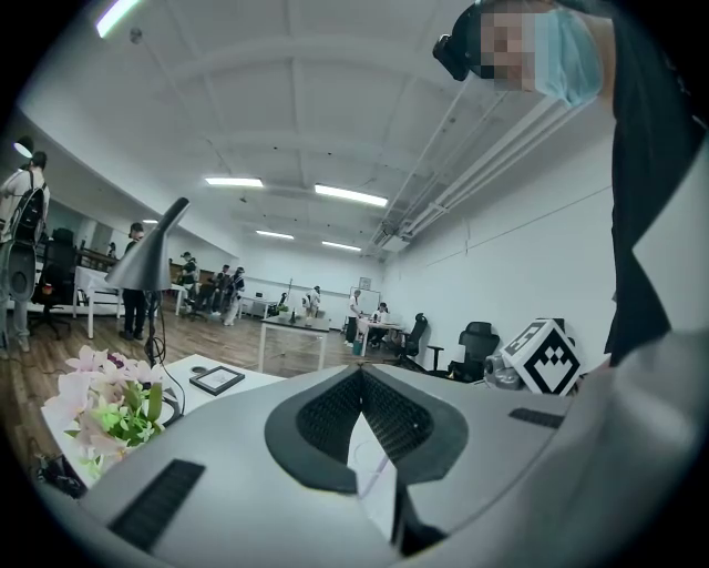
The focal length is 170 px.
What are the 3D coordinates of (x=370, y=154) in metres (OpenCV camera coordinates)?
(0.252, -2.184, 2.433)

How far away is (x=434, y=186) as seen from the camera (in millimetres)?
2832

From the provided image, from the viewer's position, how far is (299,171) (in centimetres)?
305.7

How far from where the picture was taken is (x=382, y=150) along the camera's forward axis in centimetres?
232.8

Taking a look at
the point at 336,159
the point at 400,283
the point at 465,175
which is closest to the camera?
the point at 465,175

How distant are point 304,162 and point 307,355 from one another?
148.17 inches

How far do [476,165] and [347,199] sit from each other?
287.3 centimetres

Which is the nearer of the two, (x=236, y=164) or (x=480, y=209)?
(x=480, y=209)

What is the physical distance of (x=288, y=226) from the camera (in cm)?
524.8

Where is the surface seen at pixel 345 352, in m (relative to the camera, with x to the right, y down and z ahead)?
(-0.235, 1.525, 3.528)

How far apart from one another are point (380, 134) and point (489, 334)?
124.55 inches

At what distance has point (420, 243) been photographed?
3.874 m

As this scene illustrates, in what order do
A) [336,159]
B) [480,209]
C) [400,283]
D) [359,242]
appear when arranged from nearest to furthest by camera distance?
[480,209]
[336,159]
[400,283]
[359,242]

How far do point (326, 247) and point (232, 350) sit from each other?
4.224 metres

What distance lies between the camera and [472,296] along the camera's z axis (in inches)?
81.83

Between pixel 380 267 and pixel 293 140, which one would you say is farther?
pixel 380 267

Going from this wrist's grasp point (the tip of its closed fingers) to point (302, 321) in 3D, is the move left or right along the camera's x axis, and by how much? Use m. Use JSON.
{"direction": "left", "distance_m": 0.730}

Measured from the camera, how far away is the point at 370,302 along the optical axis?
5534 mm

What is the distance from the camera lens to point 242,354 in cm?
224.8

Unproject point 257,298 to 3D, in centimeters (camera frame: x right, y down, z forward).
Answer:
(-327.6, 52.9, 511.4)

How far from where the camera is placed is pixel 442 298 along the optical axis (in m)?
2.749

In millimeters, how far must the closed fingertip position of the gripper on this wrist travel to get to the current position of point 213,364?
699

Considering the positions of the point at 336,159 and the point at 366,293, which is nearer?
the point at 336,159

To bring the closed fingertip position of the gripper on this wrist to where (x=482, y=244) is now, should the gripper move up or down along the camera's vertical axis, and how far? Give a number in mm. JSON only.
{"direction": "up", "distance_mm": 597}

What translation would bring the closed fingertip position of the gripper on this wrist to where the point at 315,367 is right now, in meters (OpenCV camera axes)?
(-0.659, 1.306, 2.372)

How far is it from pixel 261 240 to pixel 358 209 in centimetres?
367.8

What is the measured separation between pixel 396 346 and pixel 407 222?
2.640m
